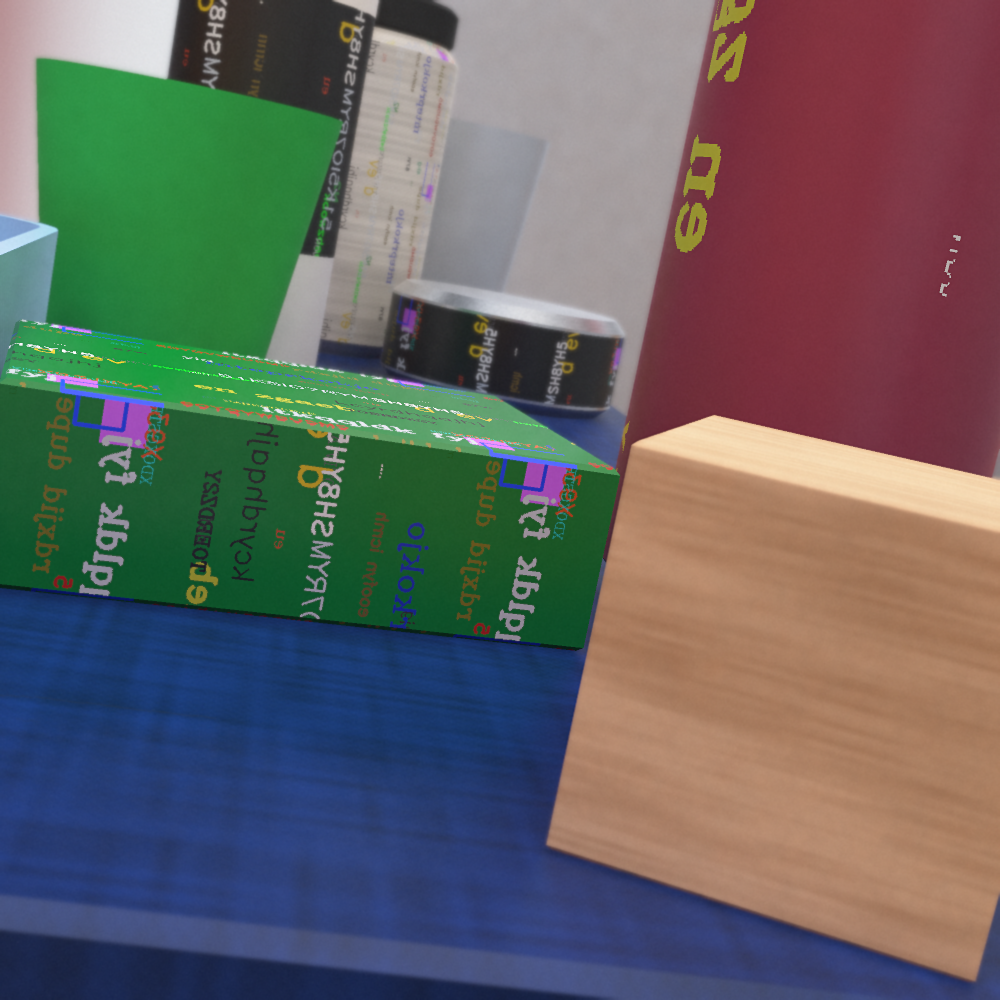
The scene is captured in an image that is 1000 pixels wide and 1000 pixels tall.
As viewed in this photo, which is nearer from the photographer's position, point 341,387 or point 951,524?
point 951,524

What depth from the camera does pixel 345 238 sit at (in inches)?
22.07

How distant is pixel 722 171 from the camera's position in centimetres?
24.9

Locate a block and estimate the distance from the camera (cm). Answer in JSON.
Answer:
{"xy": [798, 690], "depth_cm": 14.5}

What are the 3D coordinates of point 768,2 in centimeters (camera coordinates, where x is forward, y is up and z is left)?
(24.2, 8.0, -4.3)

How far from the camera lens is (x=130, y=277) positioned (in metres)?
0.370

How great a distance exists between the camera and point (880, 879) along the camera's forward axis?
144 mm

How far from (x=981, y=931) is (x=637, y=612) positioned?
0.144 feet

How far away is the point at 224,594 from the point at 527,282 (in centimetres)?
461.3

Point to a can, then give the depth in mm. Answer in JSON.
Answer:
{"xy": [503, 348], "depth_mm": 503}

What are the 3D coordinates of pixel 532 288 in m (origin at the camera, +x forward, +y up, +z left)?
(4.749, 0.667, -0.102)

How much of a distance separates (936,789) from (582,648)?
0.306 ft

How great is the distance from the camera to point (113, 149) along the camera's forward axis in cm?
36.1

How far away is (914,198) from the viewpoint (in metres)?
0.235

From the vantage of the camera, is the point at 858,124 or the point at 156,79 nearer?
the point at 858,124

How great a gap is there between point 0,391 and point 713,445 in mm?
98

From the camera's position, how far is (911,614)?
0.462 ft

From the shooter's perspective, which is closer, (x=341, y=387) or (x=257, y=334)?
(x=341, y=387)

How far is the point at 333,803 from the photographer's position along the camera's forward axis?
0.511 feet
